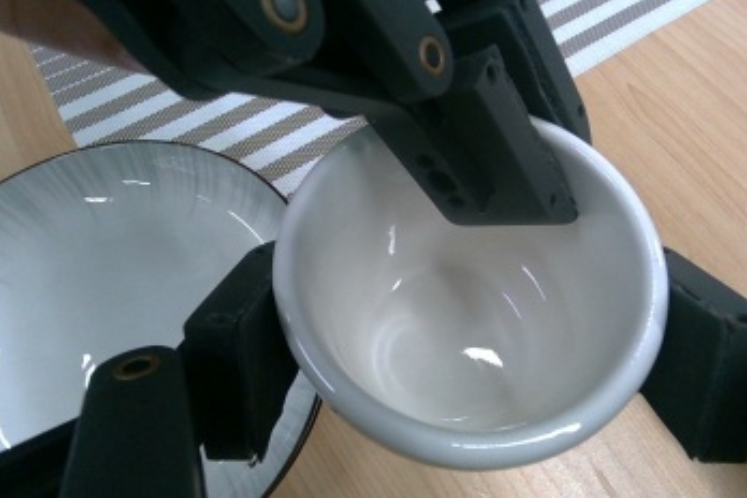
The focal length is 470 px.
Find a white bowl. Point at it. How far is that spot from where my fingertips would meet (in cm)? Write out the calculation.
Where the fingertips would meet: at (449, 266), depth ~ 11.2 cm
White bowl: at (473, 331), depth ~ 9.5 cm
Ahead = object depth - fingertip depth = 9.5 - 11.2 = -1.7 cm
Right of the fingertips ~ 0.3 cm
Down from the fingertips ~ 1.2 cm
Total distance = sqrt(ahead**2 + right**2 + down**2) = sqrt((-1.7)**2 + 0.3**2 + 1.2**2) = 2.1 cm
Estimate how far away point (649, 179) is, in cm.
26.4
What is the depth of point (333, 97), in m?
0.061
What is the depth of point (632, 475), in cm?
20.4
